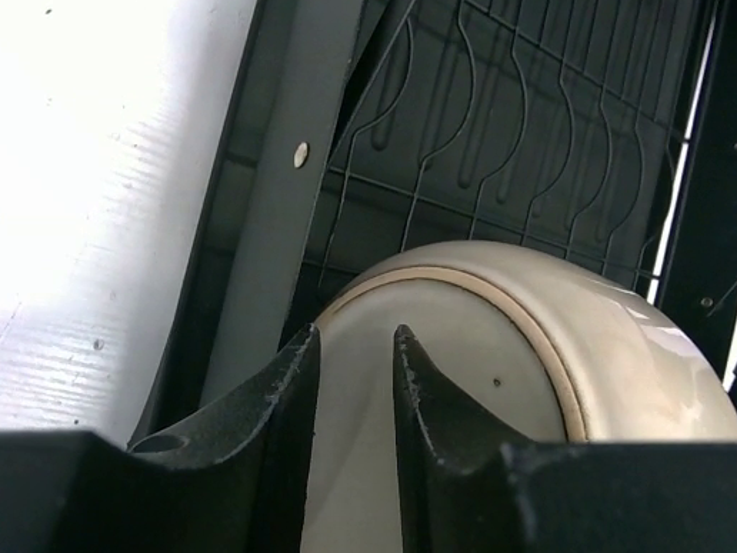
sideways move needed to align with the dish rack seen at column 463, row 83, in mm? 52mm to the right
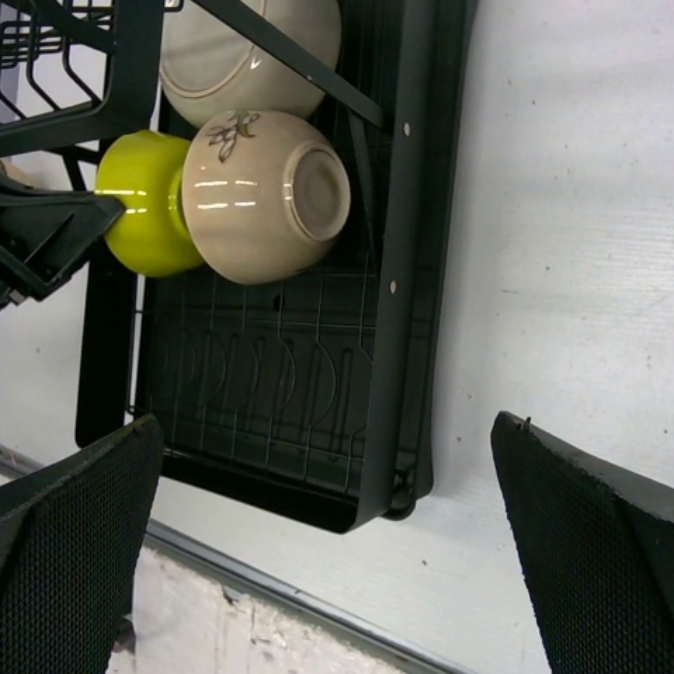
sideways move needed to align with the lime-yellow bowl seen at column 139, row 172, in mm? 132mm to the left
